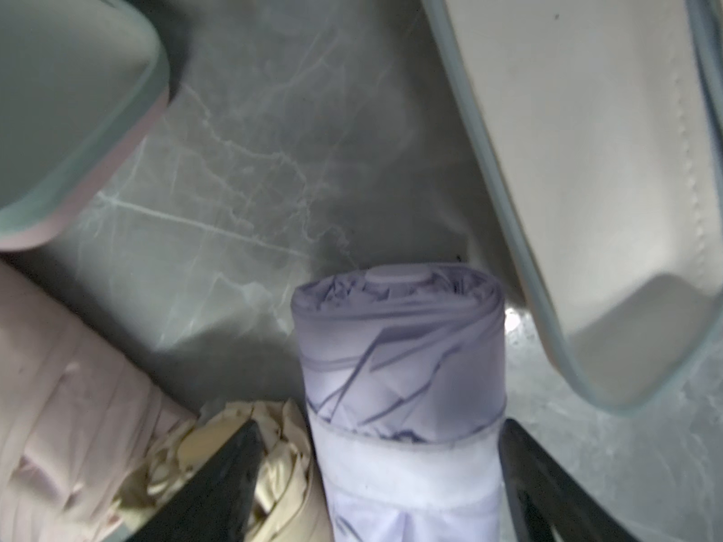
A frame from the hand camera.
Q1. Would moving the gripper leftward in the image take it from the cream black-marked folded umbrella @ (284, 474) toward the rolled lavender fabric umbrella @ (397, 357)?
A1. No

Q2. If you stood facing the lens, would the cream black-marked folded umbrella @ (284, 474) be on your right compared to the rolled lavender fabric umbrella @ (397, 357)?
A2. Yes

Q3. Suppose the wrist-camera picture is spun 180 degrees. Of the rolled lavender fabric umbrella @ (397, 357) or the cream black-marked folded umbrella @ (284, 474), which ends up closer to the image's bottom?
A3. The rolled lavender fabric umbrella

